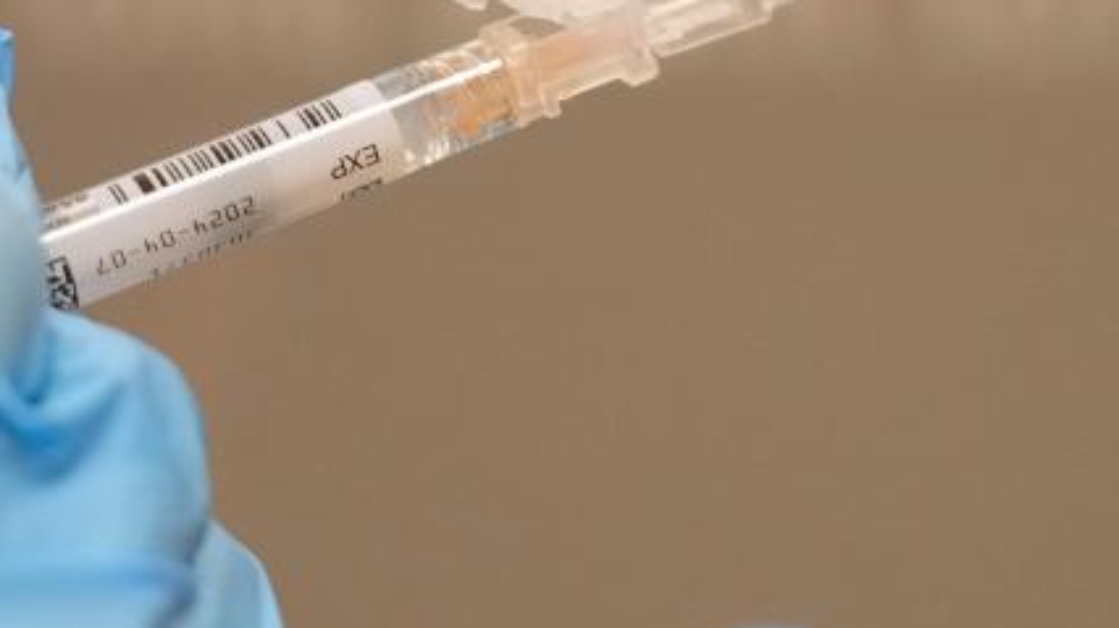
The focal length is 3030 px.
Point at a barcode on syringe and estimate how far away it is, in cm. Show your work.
Location: (227, 148)
Endpoints: (111, 193), (342, 109)
Size in the image = √((342 - 111)² + (193 - 109)²) = 246 px
True size ≈ 1.7 cm
Distance = focal length × true size / size in the image = 3030 × 1.7 / 246 = 20.9 cm
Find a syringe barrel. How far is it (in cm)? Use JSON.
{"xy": [232, 193], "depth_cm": 21.3}
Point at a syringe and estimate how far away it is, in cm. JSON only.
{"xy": [390, 114], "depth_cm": 21.7}
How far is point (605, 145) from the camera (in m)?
0.322
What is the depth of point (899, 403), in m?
0.337
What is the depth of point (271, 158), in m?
0.213
